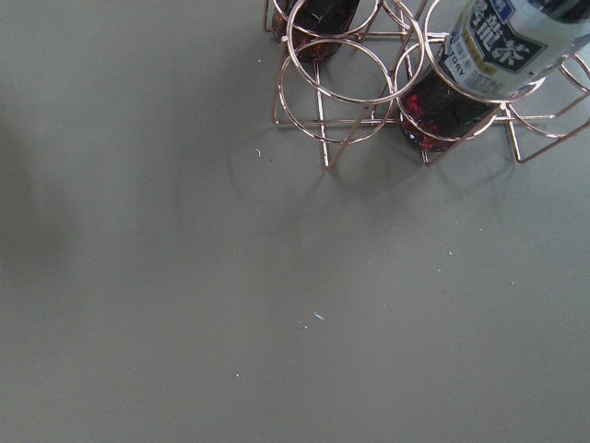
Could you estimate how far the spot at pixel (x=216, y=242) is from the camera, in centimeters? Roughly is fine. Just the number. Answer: 34
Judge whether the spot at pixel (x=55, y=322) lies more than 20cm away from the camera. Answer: yes
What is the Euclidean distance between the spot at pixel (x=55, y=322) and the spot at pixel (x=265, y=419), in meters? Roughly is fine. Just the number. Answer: 0.17
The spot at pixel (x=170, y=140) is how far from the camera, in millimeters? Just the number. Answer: 355
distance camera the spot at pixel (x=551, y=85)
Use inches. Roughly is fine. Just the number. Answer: 16
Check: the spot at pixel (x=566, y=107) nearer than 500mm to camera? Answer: yes
